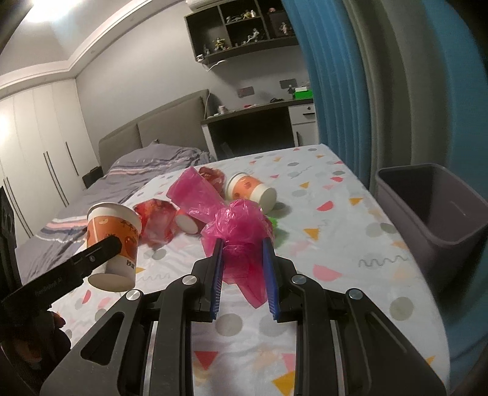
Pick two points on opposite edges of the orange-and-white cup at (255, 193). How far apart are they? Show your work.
True size ≈ 9.9 cm
Edge pixels: (228, 182), (275, 201)
Size in the image = √((275 − 228)² + (201 − 182)²) = 51 px
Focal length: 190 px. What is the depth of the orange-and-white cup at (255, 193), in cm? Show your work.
Depth = focal length × true size / size in the image = 190 × 9.9 / 51 = 36.9 cm
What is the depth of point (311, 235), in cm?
27.5
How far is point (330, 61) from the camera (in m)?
0.626
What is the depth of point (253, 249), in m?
0.118
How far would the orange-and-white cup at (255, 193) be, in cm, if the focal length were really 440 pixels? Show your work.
Depth = focal length × true size / size in the image = 440 × 9.9 / 51 = 85.4 cm
